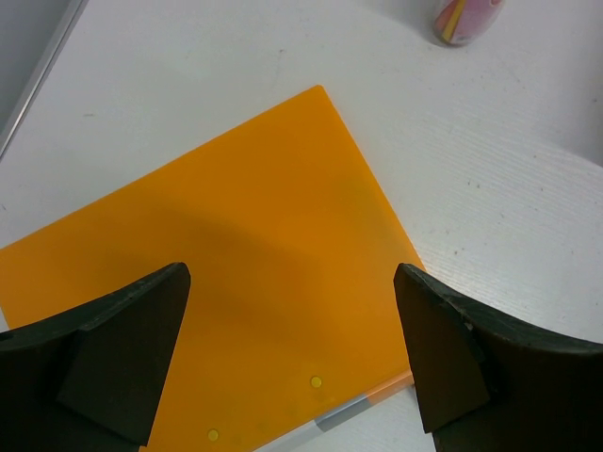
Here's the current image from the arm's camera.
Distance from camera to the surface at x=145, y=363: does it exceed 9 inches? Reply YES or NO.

NO

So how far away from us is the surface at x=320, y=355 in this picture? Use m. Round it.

0.27 meters

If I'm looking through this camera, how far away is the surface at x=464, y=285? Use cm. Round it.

29 centimeters

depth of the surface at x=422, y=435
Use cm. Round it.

28 centimeters

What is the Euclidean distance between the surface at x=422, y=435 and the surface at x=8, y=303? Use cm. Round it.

34 centimeters

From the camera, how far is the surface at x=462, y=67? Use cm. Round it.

31 centimeters

